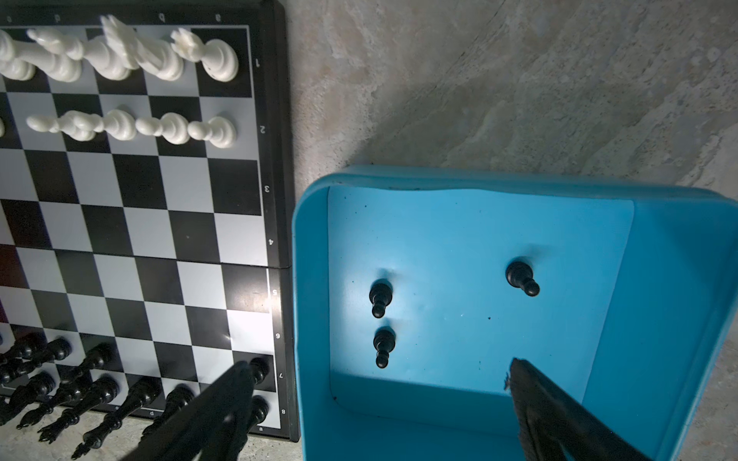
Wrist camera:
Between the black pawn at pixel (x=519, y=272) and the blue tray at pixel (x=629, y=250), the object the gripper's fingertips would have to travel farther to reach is the blue tray.
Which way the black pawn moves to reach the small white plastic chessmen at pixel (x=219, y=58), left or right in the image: left.
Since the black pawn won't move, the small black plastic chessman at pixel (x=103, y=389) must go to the right in the image to meet it.
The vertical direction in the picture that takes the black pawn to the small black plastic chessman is down.
